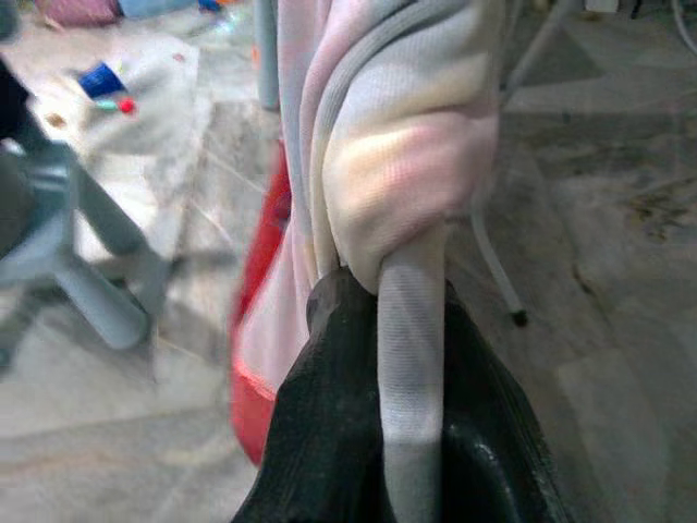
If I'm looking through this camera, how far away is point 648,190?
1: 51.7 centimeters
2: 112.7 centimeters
2
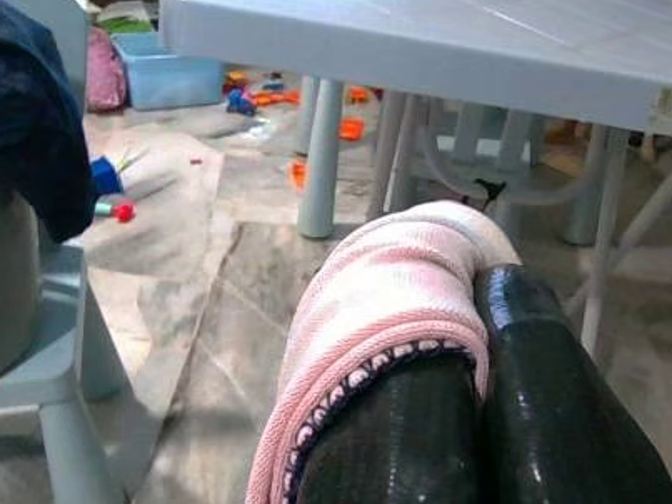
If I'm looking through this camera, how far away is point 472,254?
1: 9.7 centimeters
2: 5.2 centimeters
1
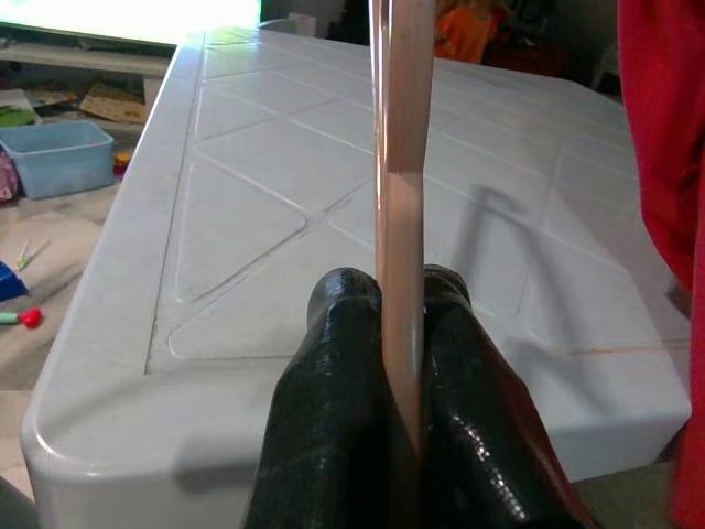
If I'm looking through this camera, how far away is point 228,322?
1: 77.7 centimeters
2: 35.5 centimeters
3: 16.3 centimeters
3
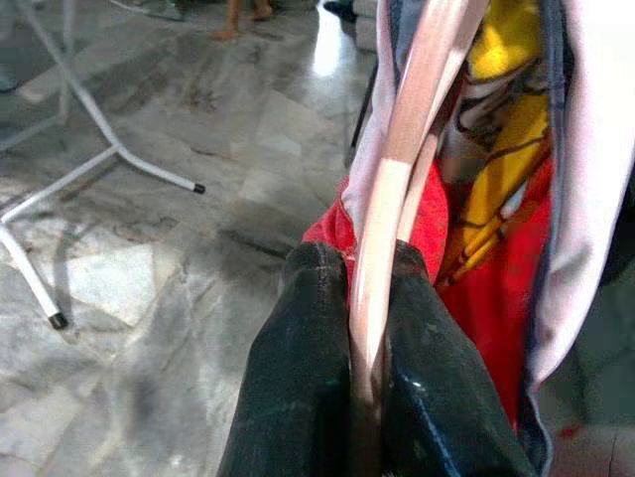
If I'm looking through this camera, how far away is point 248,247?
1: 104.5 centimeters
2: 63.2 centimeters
1
